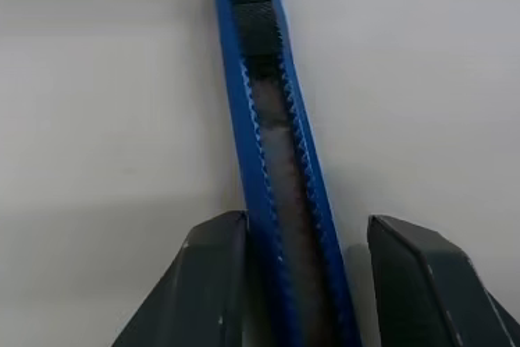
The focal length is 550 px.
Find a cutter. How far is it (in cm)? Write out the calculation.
Position in the image: (257, 73)
Endpoints: (250, 222), (328, 205)
Size in pixels = √((328 - 250)² + (222 - 205)²) = 80 px
Real size ≈ 1.5 cm
Distance from the camera = focal length · real size / size in pixels = 550 · 1.5 / 80 = 10.3 cm
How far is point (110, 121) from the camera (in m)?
0.110
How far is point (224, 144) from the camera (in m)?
0.110
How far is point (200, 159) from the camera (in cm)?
10.9
